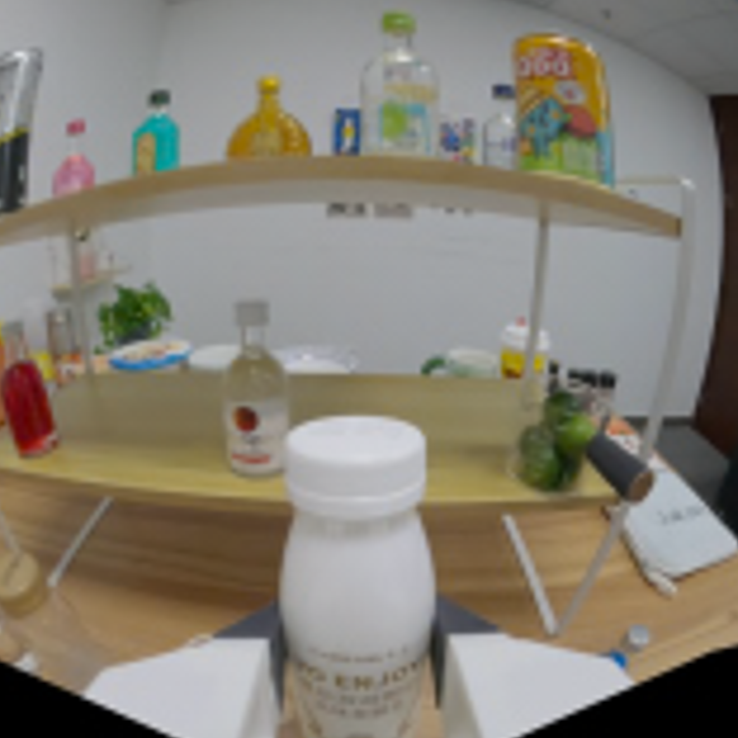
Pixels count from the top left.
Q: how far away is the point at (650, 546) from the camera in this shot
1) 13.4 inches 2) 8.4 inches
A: 1
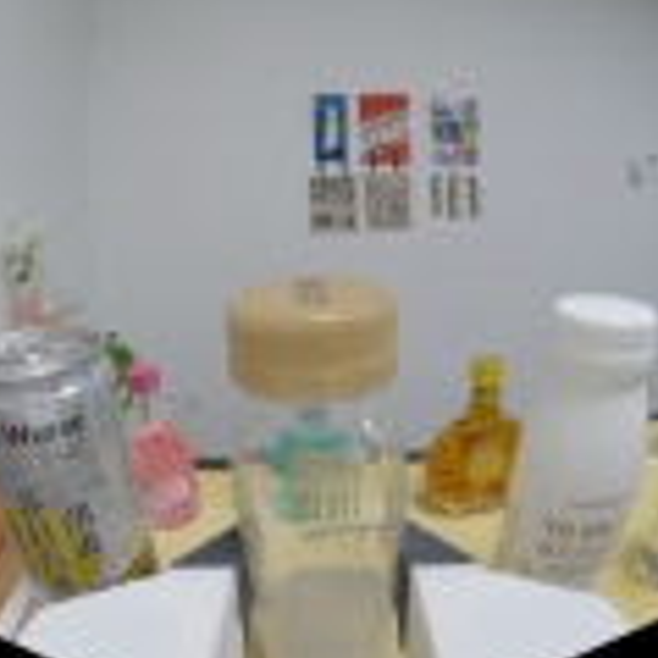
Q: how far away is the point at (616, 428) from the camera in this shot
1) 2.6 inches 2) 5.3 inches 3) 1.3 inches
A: 2
